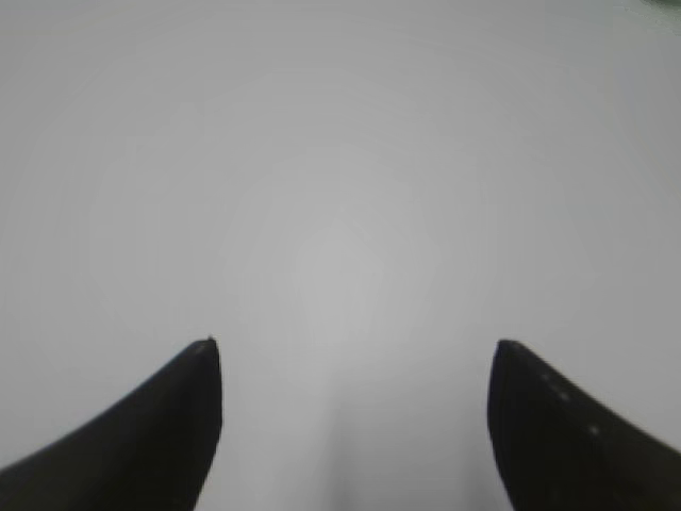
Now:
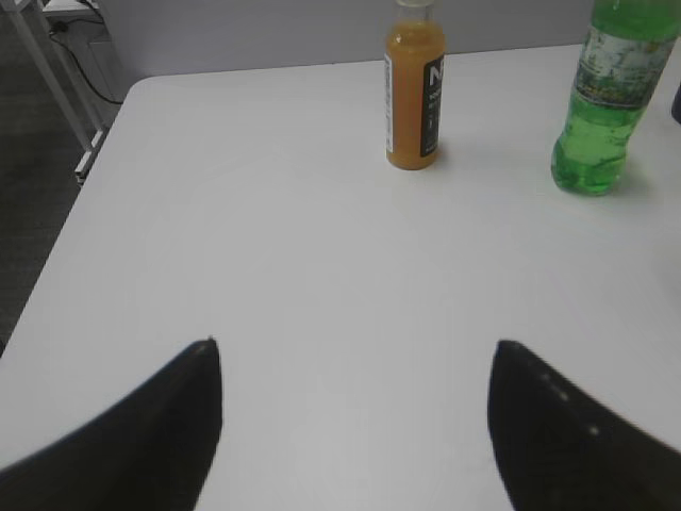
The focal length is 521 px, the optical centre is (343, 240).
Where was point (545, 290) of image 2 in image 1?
[617, 163]
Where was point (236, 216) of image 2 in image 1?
[213, 49]
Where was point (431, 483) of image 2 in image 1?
[449, 410]
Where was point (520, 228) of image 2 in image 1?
[596, 68]
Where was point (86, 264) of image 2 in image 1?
[31, 121]
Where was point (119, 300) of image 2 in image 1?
[77, 173]
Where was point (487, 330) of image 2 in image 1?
[534, 221]
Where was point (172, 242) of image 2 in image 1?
[134, 89]
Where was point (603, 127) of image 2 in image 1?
out of view
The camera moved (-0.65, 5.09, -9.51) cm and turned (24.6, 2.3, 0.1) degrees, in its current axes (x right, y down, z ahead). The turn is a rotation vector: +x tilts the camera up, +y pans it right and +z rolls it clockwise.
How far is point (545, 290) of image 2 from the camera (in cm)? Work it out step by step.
In image 1: (617, 163)
Lens distortion: small
Corrected for the turn = (617, 163) rotated by (-24.6, -2.3, -0.1) degrees = (598, 390)
Shift in y = 390 - 290 = 100 px
Pixels from centre = 390 - 240 = 150 px
Depth = (focal length · move down - pixels from centre · move ahead) / shift = (521 · 5.09 - 150 · (-9.51)) / 100 = (2651.89 - (-1426.5)) / 100 = 4078.39 / 100 = 40.8 cm
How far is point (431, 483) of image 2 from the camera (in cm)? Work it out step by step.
In image 1: (449, 410)
Lens distortion: small
Corrected for the turn = (449, 410) rotated by (-24.6, -2.3, -0.1) degrees = (455, 717)
Shift in y = 717 - 483 = 234 px
Pixels from centre = 717 - 240 = 477 px
Depth = (focal length · move down - pixels from centre · move ahead) / shift = (521 · 5.09 - 477 · (-9.51)) / 234 = (2651.89 - (-4536.27)) / 234 = 7188.16 / 234 = 30.7 cm
